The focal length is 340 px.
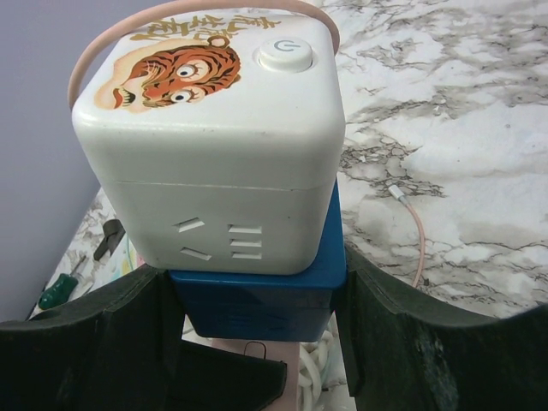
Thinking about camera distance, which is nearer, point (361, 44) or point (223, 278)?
point (223, 278)

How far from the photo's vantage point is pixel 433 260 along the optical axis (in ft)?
0.932

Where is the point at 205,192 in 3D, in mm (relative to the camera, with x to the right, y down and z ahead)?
(-15, -3, 73)

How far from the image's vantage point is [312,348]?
0.929 feet

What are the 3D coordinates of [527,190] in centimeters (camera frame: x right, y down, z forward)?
(20.3, -1.4, 26.8)

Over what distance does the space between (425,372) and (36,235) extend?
2.317 ft

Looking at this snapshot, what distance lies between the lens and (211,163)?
0.220 feet

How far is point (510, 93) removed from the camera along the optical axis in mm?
303

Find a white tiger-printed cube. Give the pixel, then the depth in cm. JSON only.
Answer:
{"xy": [215, 128], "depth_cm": 6.3}

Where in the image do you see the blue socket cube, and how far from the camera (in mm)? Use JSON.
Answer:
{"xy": [282, 283], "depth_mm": 103}

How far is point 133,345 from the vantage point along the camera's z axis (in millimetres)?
85

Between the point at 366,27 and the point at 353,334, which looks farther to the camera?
the point at 366,27

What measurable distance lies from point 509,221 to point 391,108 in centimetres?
16.4

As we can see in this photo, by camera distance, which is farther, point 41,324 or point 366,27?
point 366,27

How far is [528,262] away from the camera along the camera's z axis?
0.250 meters

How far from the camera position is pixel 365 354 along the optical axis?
98 millimetres

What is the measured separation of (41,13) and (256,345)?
2.137 feet

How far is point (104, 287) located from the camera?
0.095 m

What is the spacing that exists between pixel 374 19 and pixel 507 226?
11.98 inches
